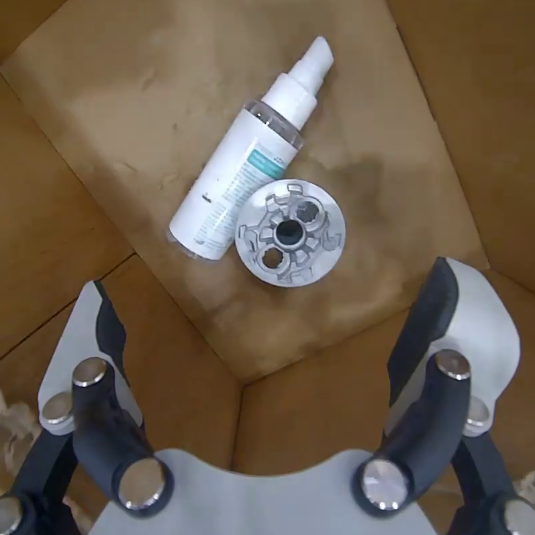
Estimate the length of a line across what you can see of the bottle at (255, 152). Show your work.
Real span ≈ 14.2 cm
Edge pixels: (188, 253), (328, 43)
Span in the image = sqrt((328 - 188)^2 + (253 - 43)^2) = 252 px
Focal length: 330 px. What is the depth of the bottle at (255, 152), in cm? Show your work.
Distance from the camera = focal length * real span / span in the image = 330 * 14.2 / 252 = 18.6 cm
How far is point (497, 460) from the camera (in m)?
0.073
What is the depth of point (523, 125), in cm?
12.4
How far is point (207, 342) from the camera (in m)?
0.259
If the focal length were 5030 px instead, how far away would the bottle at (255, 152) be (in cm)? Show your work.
Distance from the camera = focal length * real span / span in the image = 5030 * 14.2 / 252 = 283.4 cm
